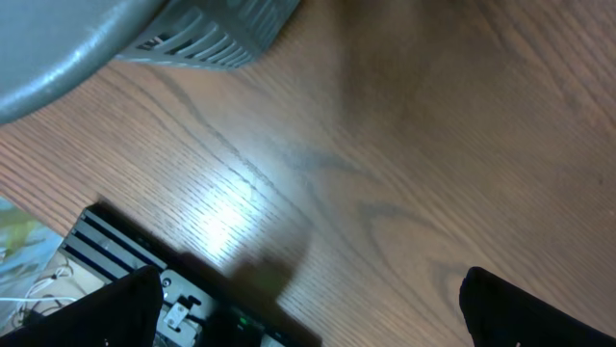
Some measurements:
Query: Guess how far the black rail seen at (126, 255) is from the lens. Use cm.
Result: It's 33.6 cm away.
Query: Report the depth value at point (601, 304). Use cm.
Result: The depth is 35.6 cm.
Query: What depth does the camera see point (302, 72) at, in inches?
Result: About 12.5 in from the camera.
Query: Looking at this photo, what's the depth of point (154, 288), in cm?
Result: Around 9.4 cm.
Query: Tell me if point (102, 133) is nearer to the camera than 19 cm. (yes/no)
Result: No.
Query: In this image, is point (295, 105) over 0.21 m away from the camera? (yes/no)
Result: Yes.
